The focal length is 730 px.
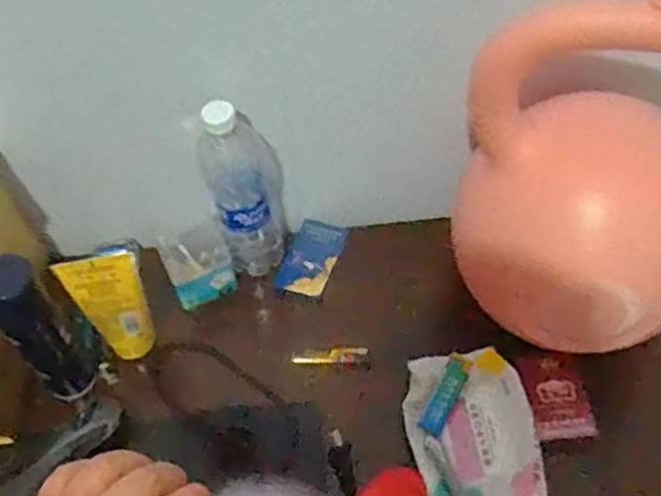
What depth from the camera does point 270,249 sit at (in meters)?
0.830

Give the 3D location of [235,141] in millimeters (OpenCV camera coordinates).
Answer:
(-92, -103, 697)

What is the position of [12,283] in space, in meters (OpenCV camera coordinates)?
(-0.274, 0.031, 0.616)

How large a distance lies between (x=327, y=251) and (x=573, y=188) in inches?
11.47

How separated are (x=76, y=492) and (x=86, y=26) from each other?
46.4cm

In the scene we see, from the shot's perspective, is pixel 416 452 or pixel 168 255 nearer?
pixel 416 452

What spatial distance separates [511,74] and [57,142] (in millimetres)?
468

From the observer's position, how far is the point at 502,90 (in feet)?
1.937

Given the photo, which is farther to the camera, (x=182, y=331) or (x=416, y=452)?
(x=182, y=331)

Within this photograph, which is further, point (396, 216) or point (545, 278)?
point (396, 216)

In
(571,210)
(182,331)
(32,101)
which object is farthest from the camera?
(182,331)

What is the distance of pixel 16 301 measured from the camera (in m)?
0.627

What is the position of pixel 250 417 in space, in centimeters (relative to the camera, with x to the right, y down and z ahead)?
(-8.3, 17.4, 74.3)

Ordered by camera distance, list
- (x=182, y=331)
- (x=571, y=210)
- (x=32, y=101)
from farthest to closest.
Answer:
(x=182, y=331), (x=32, y=101), (x=571, y=210)

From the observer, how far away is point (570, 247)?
633 millimetres

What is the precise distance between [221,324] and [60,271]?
0.215m

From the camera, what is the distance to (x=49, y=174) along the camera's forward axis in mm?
785

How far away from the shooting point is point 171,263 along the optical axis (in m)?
0.790

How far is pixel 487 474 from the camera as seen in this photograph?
2.121 feet

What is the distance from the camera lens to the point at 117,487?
0.423 m

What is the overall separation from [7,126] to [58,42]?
106mm

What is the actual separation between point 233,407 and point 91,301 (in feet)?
0.595

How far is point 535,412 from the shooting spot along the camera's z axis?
69.3cm
